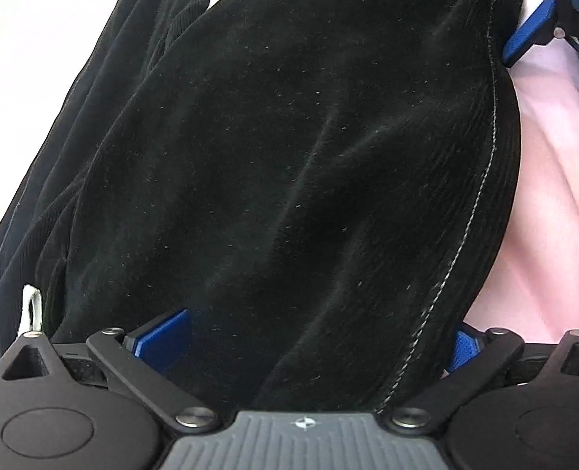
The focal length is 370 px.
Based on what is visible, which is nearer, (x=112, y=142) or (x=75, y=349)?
(x=75, y=349)

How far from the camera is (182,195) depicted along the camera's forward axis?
7.21 inches

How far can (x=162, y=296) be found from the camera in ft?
0.568

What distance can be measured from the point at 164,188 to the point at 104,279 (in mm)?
63

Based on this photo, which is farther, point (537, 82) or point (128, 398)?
point (537, 82)

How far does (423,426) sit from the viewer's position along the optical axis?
5.8 cm

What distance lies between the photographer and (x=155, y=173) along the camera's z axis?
195 millimetres

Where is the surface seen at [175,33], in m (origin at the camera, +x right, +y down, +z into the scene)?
(-0.099, -0.170, 0.262)

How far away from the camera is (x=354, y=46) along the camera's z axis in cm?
18.0

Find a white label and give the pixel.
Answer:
[31, 302]

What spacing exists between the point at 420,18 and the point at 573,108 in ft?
0.341

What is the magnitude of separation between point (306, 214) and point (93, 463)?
0.120 m

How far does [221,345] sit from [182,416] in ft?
0.312

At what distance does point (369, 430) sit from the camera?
5.8cm

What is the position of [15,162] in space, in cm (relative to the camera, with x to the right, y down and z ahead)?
(-40.9, -10.3, 41.8)

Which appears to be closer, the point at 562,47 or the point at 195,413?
the point at 195,413

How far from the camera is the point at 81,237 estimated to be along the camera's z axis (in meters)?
0.207

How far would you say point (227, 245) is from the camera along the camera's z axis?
0.551 ft
